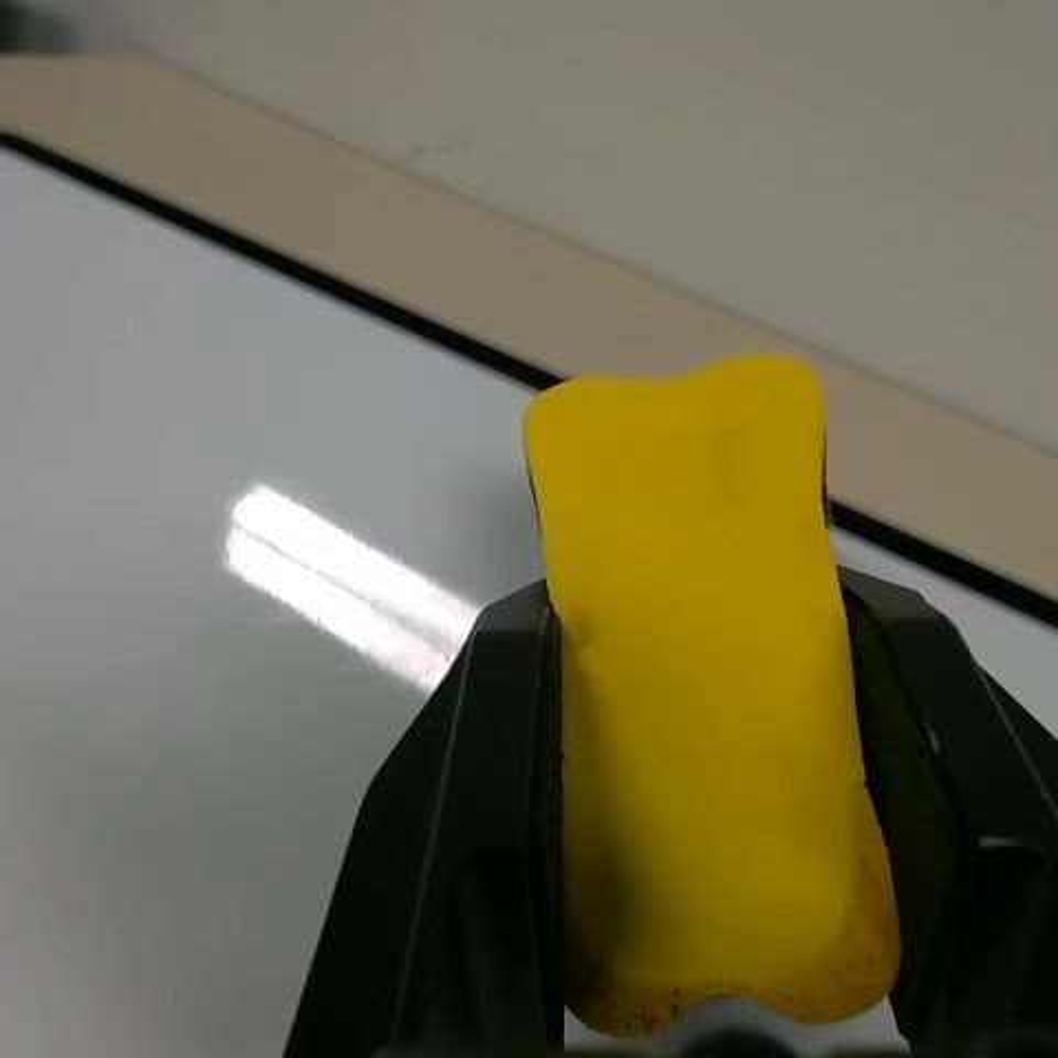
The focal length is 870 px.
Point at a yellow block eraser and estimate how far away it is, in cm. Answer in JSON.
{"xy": [706, 682], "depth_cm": 8.4}
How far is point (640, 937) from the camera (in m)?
0.074
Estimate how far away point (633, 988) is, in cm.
7.3
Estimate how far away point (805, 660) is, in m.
0.083
